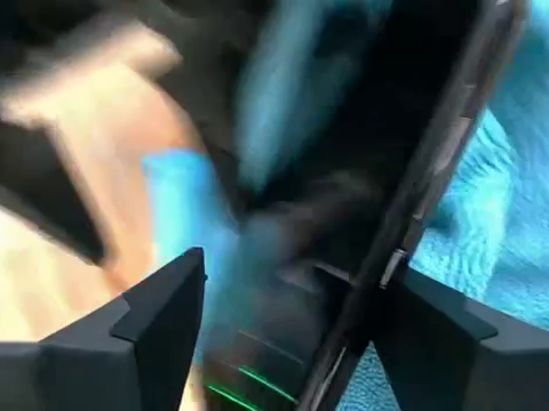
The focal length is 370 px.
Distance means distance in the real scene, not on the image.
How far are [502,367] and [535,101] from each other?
96 millimetres

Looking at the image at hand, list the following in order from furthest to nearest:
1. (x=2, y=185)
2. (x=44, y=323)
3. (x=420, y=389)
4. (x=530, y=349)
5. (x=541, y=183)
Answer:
1. (x=44, y=323)
2. (x=2, y=185)
3. (x=541, y=183)
4. (x=420, y=389)
5. (x=530, y=349)

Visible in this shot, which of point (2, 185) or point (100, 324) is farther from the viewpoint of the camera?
point (2, 185)

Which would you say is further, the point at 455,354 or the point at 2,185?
the point at 2,185

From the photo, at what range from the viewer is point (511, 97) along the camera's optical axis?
12.0 centimetres

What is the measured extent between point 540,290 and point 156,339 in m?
0.118

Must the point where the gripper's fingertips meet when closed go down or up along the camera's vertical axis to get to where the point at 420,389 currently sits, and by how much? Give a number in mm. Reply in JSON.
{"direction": "down", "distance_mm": 19}

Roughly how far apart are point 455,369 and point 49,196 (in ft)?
0.543

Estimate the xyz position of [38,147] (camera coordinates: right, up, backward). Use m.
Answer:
(-0.103, 0.025, -0.156)

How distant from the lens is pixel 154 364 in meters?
0.064

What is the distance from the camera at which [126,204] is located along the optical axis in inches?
8.21

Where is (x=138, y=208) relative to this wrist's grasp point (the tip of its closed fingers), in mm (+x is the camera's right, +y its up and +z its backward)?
(-82, 17, -95)

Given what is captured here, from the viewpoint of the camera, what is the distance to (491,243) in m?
0.124

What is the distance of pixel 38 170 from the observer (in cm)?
15.6

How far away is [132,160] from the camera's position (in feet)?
0.672

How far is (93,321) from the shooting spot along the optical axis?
0.062 meters

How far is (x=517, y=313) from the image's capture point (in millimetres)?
123

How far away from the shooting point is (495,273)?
0.411 ft

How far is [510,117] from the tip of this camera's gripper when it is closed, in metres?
0.085

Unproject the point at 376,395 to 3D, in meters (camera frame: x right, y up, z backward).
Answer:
(0.040, -0.074, -0.145)

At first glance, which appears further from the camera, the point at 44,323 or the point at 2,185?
the point at 44,323

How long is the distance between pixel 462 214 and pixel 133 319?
4.31 inches

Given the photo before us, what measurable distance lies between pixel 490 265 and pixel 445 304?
0.214 ft

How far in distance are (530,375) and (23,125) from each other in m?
0.183

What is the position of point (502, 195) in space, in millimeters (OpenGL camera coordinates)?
(74, 3, -122)

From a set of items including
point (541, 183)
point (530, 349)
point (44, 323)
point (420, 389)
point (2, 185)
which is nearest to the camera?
point (530, 349)

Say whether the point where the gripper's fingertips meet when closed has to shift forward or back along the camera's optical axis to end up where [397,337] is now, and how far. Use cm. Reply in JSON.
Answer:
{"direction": "back", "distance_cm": 2.6}
